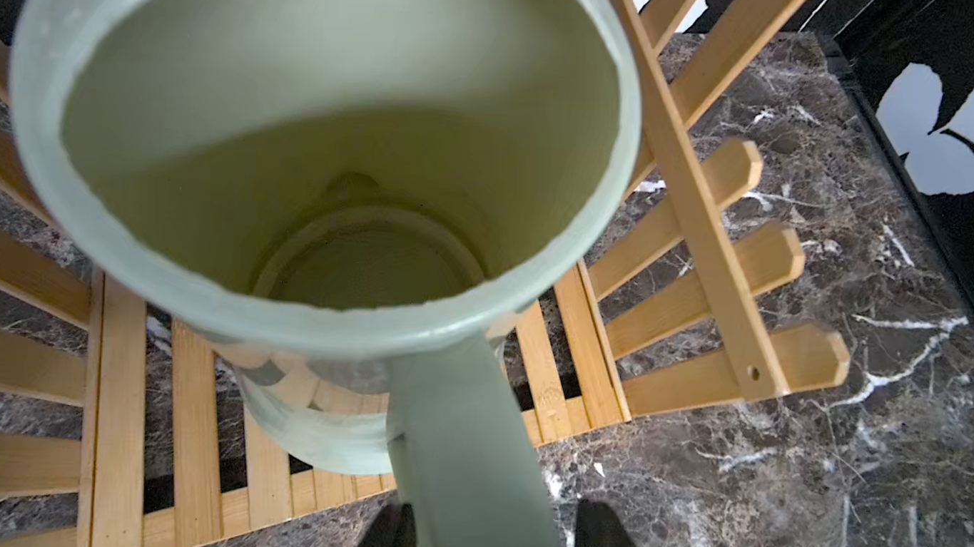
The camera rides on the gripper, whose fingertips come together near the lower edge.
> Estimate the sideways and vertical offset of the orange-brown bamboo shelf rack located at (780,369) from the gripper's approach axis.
right by 11 cm, down by 3 cm
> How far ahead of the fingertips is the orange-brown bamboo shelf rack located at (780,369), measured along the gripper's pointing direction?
8 cm
